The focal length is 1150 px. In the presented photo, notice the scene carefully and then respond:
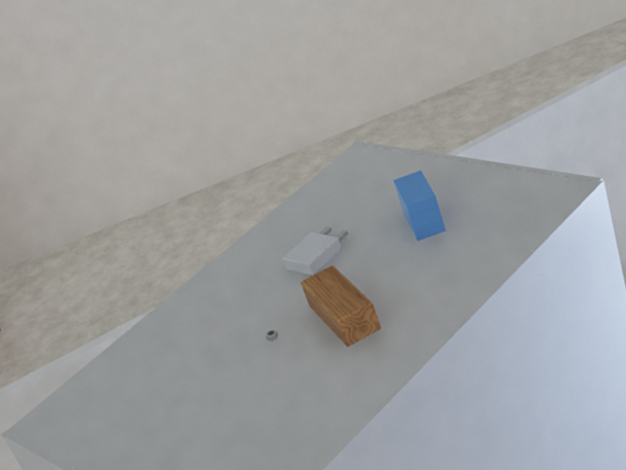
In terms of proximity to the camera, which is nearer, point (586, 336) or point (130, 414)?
point (130, 414)

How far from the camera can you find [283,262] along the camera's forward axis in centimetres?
112.5

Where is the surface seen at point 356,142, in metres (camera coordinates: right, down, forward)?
(0.048, -0.103, 1.288)

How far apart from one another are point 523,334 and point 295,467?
265mm

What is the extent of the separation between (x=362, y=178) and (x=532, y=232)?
238 mm

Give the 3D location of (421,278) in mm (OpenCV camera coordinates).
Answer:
(97, 39, 1030)

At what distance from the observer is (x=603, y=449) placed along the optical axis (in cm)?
116.0

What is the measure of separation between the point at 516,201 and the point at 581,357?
16.1 centimetres

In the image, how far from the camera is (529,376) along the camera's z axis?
1040mm

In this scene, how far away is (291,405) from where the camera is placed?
93.6 centimetres

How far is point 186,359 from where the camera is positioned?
1.038 metres

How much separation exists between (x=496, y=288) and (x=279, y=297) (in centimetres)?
21.0

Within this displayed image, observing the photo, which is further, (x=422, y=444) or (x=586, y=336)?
(x=586, y=336)

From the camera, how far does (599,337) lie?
1.116 metres

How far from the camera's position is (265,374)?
38.65 inches

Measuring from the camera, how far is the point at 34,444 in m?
1.000
